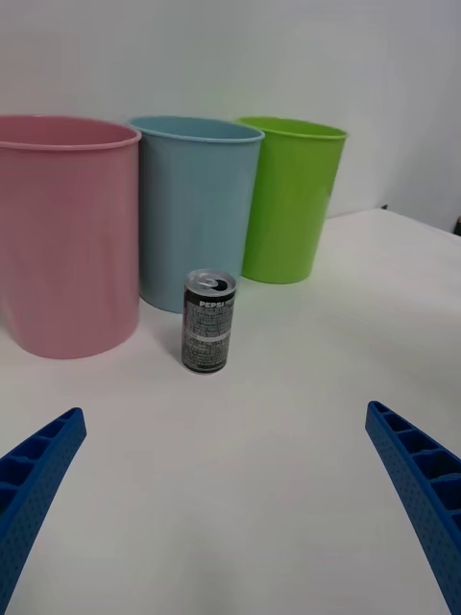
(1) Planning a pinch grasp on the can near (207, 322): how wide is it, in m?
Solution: 0.052 meters
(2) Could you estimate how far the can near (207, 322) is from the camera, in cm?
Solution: 37.5 centimeters
